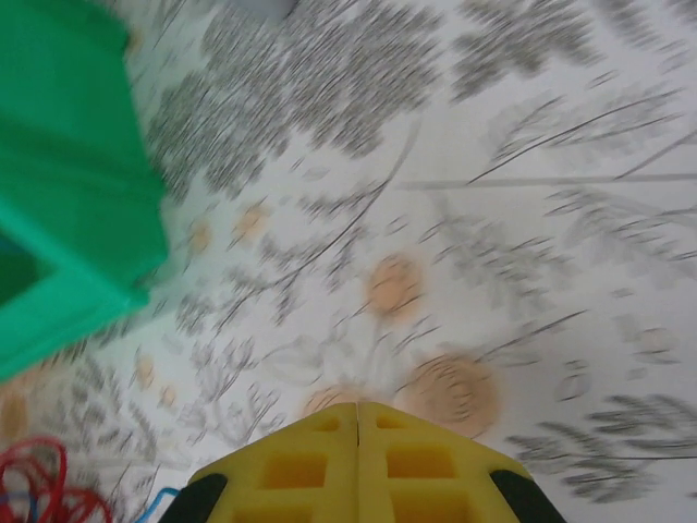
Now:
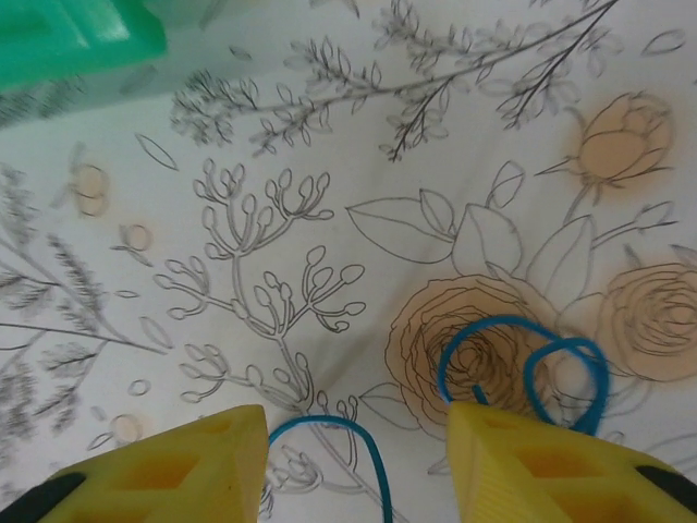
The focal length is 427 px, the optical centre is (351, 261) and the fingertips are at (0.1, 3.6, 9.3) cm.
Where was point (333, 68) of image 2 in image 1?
[243, 279]
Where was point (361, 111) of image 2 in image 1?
[259, 300]
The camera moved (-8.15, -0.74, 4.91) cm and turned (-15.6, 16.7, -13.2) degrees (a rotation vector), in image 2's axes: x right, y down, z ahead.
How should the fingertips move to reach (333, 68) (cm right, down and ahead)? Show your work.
Match in image 1: (243, 279)
Lens distortion: small
Corrected for the turn = (243, 279) rotated by (15.6, -16.7, 13.2) degrees = (102, 109)
Shift in x = 102 - 333 = -231 px
Pixels from centre = 102 - 351 = -249 px
Depth = (focal length * move right - pixels from centre * move ahead) / shift = (427 * (-8.15) - (-249) * 4.91) / (-231) = (-3480.05 - (-1222.59)) / (-231) = -2257.46 / (-231) = 9.8 cm
Right of the camera = (x - centre x) * depth / focal length = (333 - 351) * 9.8 / 427 = -0.4 cm
Down from the camera = (y - centre y) * depth / focal length = (68 - 261) * 9.8 / 427 = -4.4 cm
Offset = (right, down, depth) - fingertips = (-0.4, -4.4, 9.8) - (0.1, 3.6, 9.3) = (-0.5, -8.0, 0.5) cm
If I closed now, would that point be between the fingertips? no
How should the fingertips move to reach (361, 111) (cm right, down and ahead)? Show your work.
Match in image 1: (259, 300)
Lens distortion: small
Corrected for the turn = (259, 300) rotated by (15.6, -16.7, 13.2) degrees = (119, 139)
Shift in x = 119 - 361 = -242 px
Pixels from centre = 119 - 351 = -232 px
Depth = (focal length * move right - pixels from centre * move ahead) / shift = (427 * (-8.15) - (-232) * 4.91) / (-242) = (-3480.05 - (-1139.12)) / (-242) = -2340.93 / (-242) = 9.7 cm
Right of the camera = (x - centre x) * depth / focal length = (361 - 351) * 9.7 / 427 = 0.2 cm
Down from the camera = (y - centre y) * depth / focal length = (111 - 261) * 9.7 / 427 = -3.4 cm
Offset = (right, down, depth) - fingertips = (0.2, -3.4, 9.7) - (0.1, 3.6, 9.3) = (0.1, -7.0, 0.4) cm
If I closed now, would that point be between the fingertips? no
